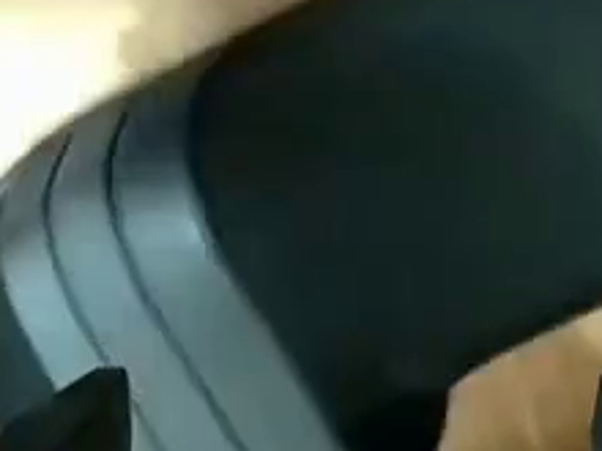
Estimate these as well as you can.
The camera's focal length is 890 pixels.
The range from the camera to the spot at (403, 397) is 7.6 in.
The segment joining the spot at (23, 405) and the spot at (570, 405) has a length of 5.9 in.
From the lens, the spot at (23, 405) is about 9.7 in away.
